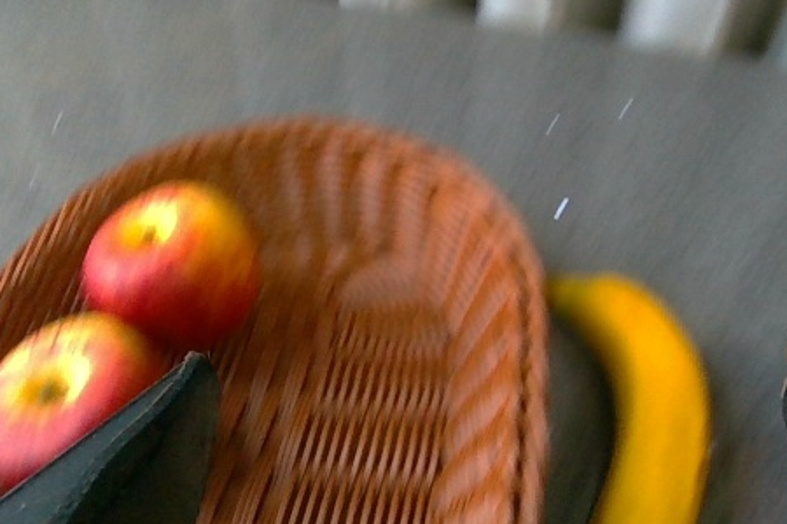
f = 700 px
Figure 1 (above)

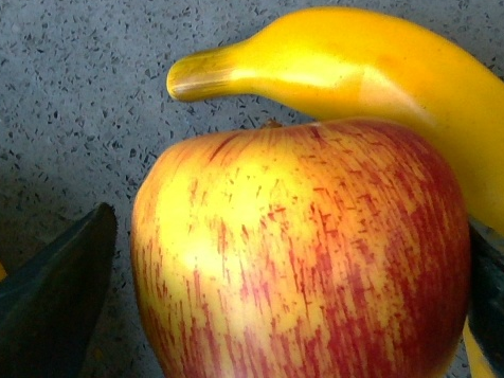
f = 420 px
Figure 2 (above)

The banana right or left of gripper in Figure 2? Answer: right
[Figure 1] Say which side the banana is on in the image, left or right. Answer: right
